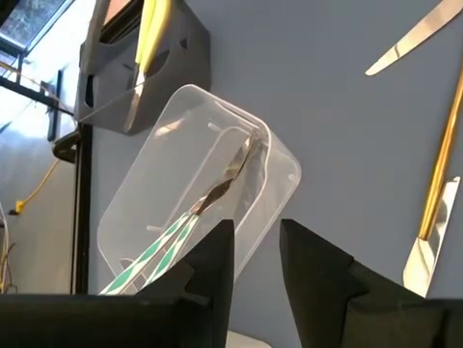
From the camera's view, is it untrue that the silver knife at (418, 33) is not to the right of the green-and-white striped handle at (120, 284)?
yes
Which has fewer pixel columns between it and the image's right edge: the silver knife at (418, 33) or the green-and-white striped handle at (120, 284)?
the silver knife
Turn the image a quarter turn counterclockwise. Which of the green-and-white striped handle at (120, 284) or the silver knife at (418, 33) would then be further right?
the green-and-white striped handle
